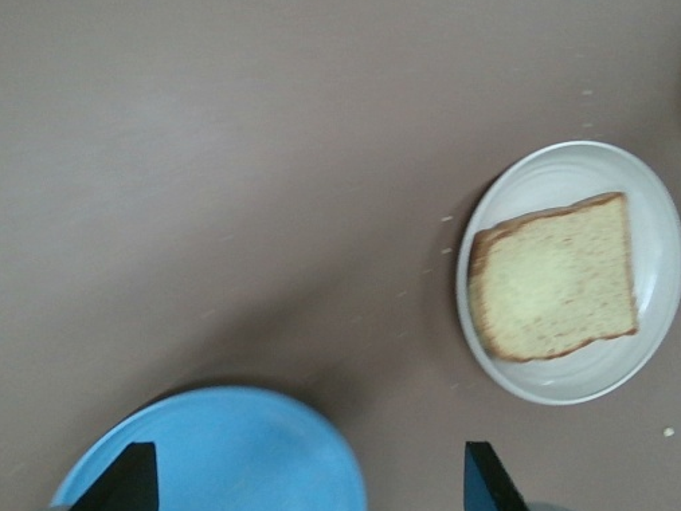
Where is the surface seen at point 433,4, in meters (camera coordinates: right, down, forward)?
(0.065, -0.175, 0.361)

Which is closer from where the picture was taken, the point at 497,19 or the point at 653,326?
the point at 497,19

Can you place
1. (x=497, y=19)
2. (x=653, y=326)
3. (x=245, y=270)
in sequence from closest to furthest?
(x=245, y=270) → (x=497, y=19) → (x=653, y=326)

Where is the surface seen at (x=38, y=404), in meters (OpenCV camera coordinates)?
(-0.186, 0.092, 0.320)

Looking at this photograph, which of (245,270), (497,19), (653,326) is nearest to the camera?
(245,270)

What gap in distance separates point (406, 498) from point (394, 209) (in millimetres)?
220

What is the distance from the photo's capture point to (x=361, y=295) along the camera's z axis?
1.209 ft

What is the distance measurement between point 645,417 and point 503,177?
0.263m

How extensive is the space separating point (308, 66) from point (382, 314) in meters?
0.178

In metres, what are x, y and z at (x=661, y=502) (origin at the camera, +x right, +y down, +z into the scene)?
(0.291, 0.224, 0.464)

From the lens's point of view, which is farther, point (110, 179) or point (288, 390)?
point (288, 390)

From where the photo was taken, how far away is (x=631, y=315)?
1.338 feet

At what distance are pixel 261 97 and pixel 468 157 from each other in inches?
6.06

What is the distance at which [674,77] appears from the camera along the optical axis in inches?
16.56

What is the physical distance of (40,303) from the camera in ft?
1.031

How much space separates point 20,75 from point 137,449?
10.11 inches

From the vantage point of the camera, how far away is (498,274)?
37.2 centimetres

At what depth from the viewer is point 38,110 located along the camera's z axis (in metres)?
0.304

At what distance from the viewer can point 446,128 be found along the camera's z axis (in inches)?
14.67

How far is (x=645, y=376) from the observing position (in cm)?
44.5

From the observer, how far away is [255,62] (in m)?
0.333

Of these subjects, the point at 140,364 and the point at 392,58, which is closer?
the point at 140,364
